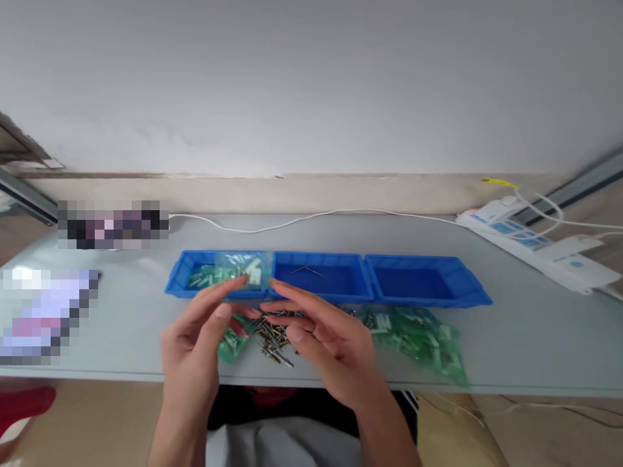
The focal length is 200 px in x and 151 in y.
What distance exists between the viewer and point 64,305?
264 millimetres

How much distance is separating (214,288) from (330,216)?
366 mm

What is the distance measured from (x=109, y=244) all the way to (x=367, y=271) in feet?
1.53

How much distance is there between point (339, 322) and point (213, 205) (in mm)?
406

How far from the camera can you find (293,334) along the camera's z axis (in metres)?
0.18

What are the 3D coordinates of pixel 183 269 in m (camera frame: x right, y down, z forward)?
(-0.213, 0.080, 0.304)

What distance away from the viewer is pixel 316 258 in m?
0.36

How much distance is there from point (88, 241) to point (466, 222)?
768mm

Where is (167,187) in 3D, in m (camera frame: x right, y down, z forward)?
(-0.310, -0.133, 0.385)

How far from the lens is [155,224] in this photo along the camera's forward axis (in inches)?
14.41

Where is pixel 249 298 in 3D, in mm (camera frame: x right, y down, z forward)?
(-94, 130, 296)

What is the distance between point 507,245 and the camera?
1.544 feet

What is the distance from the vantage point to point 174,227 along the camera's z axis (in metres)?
0.39

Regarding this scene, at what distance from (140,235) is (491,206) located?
722 mm

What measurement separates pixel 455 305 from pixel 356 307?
0.453 feet

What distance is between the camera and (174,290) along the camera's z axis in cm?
27.2

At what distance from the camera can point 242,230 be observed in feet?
1.43

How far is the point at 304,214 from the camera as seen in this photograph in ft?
1.71
